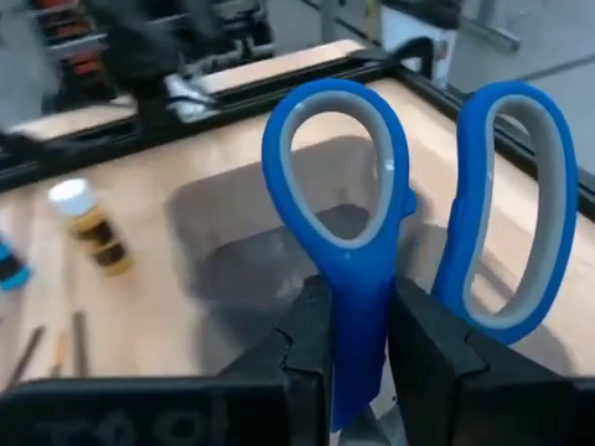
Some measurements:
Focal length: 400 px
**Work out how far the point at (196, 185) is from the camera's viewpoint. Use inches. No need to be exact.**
Looks like 14in.

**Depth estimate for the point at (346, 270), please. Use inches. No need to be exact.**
Somewhere near 4in.

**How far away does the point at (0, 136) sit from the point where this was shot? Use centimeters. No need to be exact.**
I'd estimate 50cm.

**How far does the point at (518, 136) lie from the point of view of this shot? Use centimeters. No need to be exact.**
Roughly 45cm.

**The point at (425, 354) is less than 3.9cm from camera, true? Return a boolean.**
false

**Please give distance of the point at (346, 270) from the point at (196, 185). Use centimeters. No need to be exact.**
~29cm

